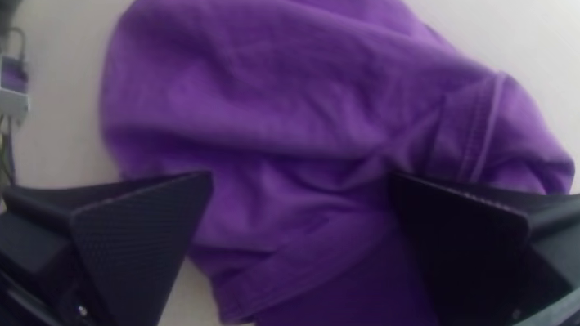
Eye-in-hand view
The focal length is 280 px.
Pixel (379, 181) sits 0.100 m from the camera.
Pixel (161, 216) lies at roughly 0.075 m from the camera.
The estimated depth of pixel (170, 144) from the camera is 0.113 m.
From where the picture was taken, pixel (255, 264) is about 0.110 m away.
When pixel (263, 60) and pixel (64, 70) are compared by camera distance, the farther is pixel (64, 70).
Pixel (388, 145) has a depth from the camera of 0.096 m.
Pixel (161, 216) lies at a distance from pixel (388, 145) of about 0.079 m.
